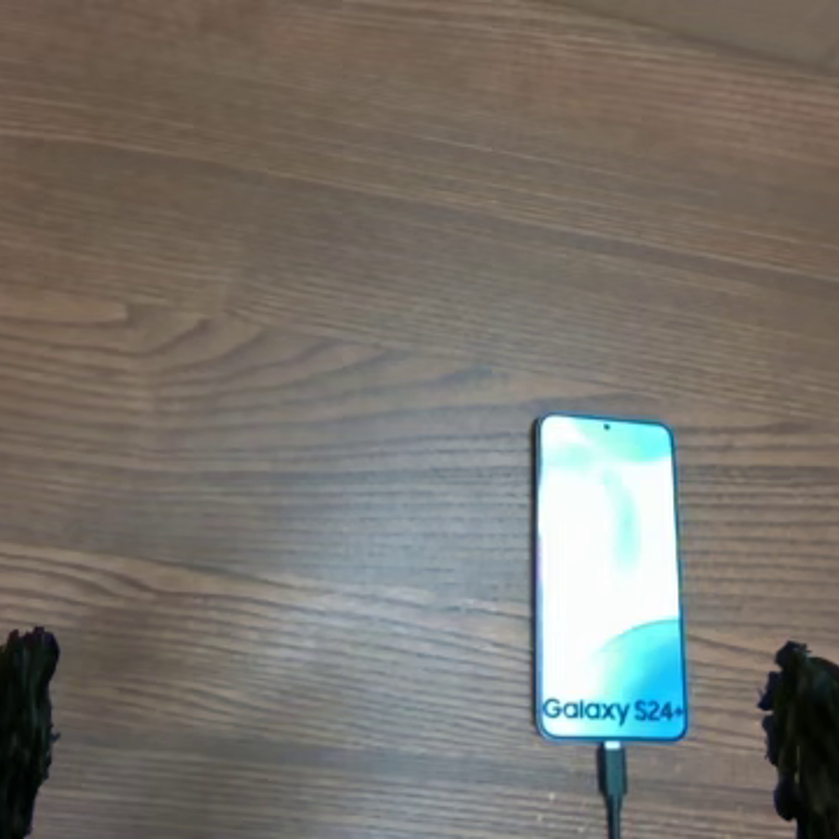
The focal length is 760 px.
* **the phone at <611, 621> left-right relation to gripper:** right
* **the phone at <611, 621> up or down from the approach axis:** down
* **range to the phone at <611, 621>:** 37 centimetres
